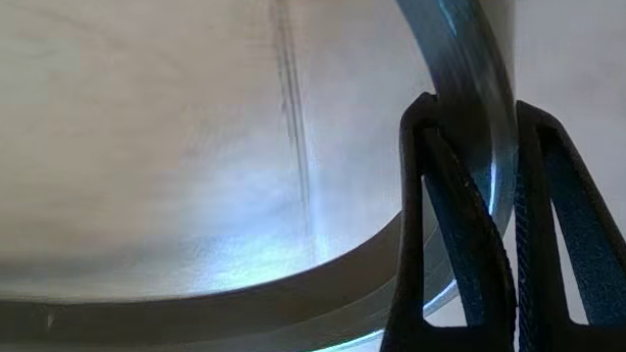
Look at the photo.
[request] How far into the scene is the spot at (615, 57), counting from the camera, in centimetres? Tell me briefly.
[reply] It's roughly 18.2 cm from the lens.
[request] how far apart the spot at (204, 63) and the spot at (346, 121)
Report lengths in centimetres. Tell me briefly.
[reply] I'd say 4.6 cm.
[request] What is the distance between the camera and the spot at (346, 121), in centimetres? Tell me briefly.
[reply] Around 19.5 cm.
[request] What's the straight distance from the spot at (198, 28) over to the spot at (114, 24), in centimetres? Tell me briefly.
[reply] About 1.8 cm apart.
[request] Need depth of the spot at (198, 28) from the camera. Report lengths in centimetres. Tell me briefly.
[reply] The spot at (198, 28) sits about 16.0 cm away.
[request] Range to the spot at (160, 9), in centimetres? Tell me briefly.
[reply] Looks like 15.4 cm.
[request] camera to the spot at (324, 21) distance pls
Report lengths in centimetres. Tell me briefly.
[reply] I'd estimate 16.1 cm.
